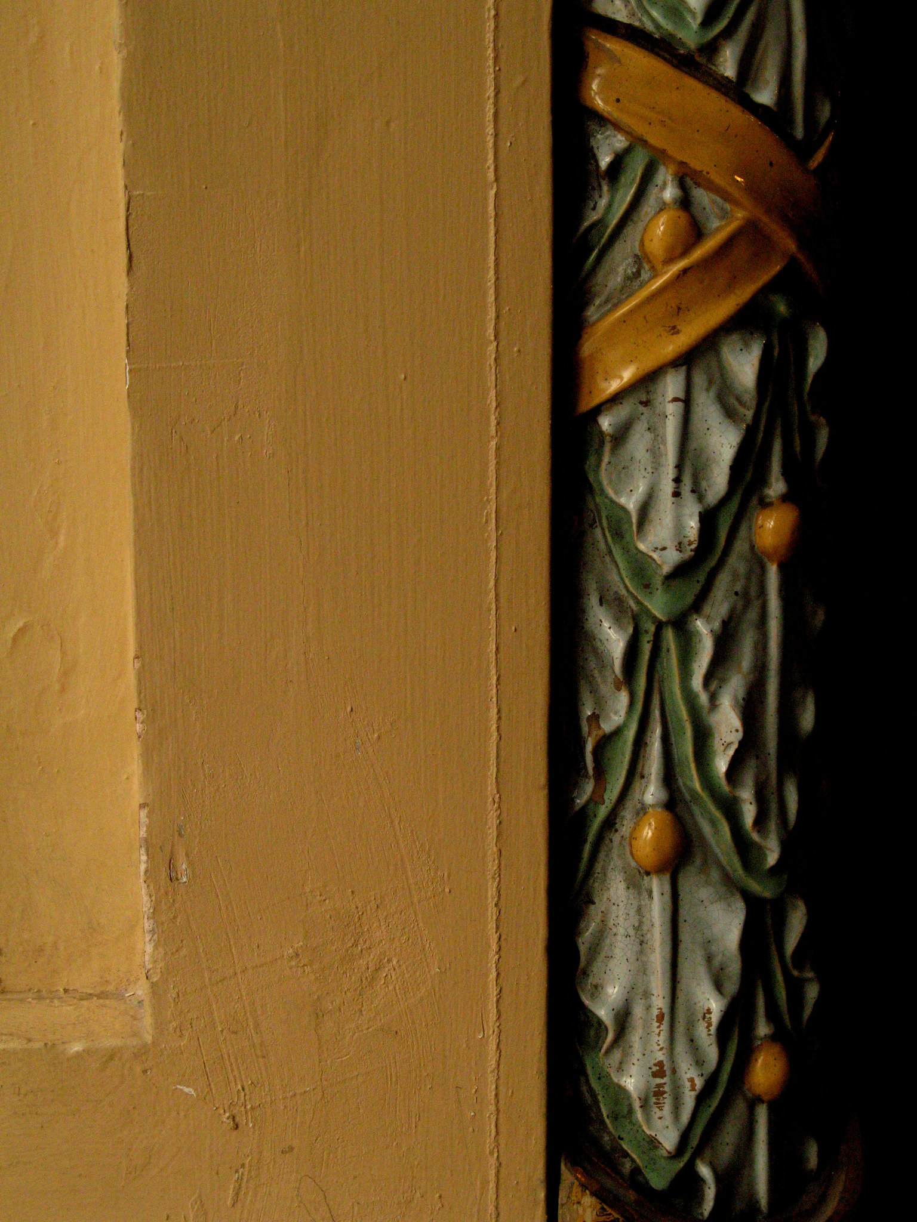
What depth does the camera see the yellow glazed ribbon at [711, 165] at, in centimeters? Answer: Roughly 37.8 centimeters from the viewpoint.
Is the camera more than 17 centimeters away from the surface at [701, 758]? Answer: yes
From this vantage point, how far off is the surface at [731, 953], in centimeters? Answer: Maybe 39.6 centimeters.
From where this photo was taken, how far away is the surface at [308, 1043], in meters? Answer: The surface at [308, 1043] sits about 0.414 meters away.
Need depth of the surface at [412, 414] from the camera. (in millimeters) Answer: Roughly 399 millimeters from the viewpoint.
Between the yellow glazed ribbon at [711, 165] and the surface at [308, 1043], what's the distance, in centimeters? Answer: The distance is about 33.2 centimeters.
